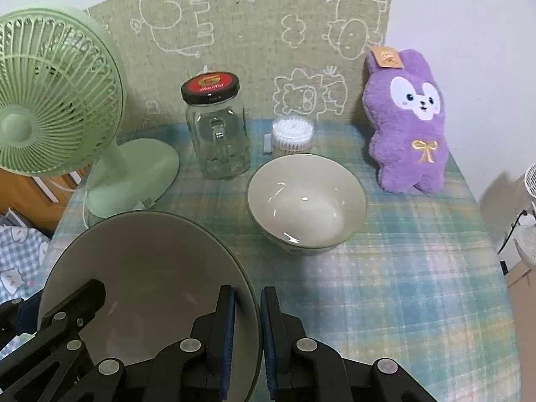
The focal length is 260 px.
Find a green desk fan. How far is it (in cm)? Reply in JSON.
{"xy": [41, 92], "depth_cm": 14.8}
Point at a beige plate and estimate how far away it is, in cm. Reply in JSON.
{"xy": [161, 267], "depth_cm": 14.8}
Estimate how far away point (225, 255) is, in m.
0.118
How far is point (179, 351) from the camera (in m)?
0.073
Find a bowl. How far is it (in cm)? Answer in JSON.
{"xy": [307, 202], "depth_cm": 30.5}
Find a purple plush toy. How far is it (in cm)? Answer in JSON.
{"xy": [402, 100], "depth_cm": 27.7}
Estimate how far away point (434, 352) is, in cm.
21.1
